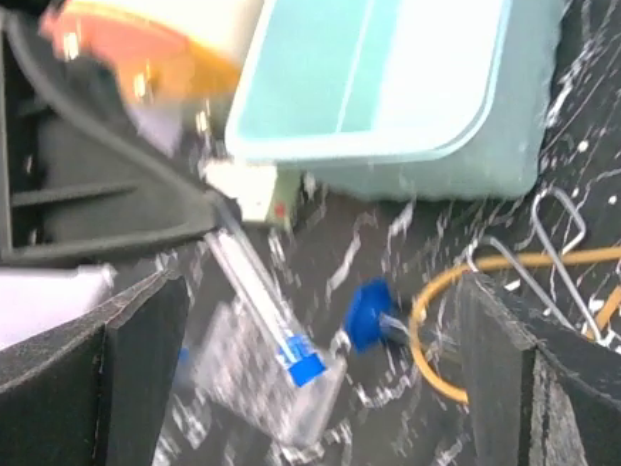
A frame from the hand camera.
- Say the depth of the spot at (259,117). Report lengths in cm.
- 47.6 cm.
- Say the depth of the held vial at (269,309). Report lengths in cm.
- 23.1 cm.
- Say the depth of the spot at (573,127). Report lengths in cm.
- 44.3 cm.
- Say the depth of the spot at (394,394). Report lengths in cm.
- 47.2 cm.
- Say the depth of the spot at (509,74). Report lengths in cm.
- 36.3 cm.
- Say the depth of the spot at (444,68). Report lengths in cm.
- 53.6 cm.
